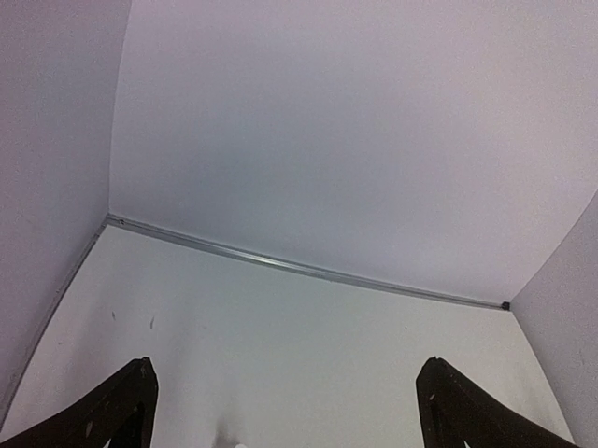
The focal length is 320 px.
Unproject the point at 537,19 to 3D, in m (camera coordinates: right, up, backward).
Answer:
(0.467, 0.377, -0.392)

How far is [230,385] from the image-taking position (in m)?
0.405

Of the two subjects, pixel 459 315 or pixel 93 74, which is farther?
pixel 459 315

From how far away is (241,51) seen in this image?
1.485 feet

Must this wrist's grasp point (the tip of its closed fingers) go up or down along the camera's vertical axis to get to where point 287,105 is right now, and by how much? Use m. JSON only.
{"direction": "up", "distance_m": 0.239}

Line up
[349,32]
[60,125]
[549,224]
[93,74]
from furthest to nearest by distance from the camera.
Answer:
[549,224] → [349,32] → [93,74] → [60,125]

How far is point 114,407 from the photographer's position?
0.066 meters

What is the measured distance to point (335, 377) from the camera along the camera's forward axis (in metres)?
0.470

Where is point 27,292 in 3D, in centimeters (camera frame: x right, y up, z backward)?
(-37.0, -10.5, -33.2)

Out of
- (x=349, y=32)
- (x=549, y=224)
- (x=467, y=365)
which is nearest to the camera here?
(x=349, y=32)

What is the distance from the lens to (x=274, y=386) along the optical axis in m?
0.426

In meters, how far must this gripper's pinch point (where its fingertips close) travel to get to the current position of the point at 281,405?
0.380

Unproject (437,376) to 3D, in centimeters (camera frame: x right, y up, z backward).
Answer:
(4.6, -5.0, -8.5)

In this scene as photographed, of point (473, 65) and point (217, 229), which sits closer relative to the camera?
point (473, 65)

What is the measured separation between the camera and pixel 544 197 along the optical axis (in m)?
0.616

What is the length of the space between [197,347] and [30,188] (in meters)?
0.327

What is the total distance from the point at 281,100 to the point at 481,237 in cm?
56.3

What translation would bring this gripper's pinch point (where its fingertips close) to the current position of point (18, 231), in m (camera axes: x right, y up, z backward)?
(-0.339, 0.035, -0.201)

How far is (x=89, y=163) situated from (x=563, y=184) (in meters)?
1.043

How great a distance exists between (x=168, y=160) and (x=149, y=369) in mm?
522

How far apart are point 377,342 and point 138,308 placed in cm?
43.1

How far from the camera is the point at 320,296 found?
2.022ft

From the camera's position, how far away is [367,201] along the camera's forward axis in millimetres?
614

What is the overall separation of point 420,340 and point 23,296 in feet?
2.338

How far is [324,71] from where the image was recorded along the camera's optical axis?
1.553 feet

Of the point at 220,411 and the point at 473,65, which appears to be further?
the point at 473,65

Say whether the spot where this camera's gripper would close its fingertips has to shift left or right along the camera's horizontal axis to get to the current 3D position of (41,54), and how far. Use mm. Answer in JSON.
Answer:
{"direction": "left", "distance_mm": 276}
